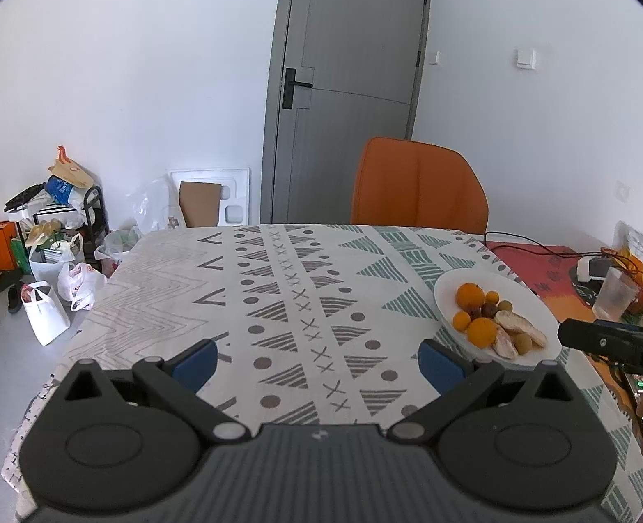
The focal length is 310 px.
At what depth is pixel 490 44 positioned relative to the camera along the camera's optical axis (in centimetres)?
97.1

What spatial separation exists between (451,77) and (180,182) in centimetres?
160.2

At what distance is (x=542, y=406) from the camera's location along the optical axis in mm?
56

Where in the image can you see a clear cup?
(614, 293)

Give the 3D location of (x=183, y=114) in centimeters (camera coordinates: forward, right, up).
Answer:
(141.2, -75.2, 81.1)

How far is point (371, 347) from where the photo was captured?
13.22 inches

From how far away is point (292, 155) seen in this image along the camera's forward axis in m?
1.679

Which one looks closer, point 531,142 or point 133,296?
point 133,296

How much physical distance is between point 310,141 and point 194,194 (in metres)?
0.729

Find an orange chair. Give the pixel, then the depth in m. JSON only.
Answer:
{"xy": [419, 188], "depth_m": 0.902}

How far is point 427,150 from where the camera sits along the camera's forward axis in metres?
0.891

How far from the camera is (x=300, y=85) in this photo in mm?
1479

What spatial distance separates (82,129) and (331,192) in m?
1.601

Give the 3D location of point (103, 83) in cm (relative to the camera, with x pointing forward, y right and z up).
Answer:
(116.0, -121.1, 100.8)

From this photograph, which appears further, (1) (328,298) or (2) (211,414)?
(1) (328,298)

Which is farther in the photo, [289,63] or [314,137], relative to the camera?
[314,137]

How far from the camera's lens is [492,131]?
1.106 meters

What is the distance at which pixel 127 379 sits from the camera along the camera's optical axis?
0.077m

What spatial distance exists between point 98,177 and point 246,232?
5.110 ft
